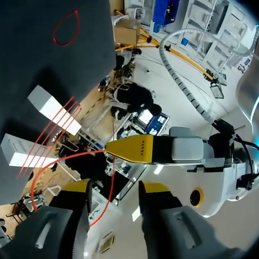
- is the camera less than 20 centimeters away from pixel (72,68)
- No
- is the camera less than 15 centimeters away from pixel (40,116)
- No
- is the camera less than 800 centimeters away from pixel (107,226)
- Yes
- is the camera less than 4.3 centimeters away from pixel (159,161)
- No
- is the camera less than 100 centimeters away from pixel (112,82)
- No
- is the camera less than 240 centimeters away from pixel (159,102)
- No
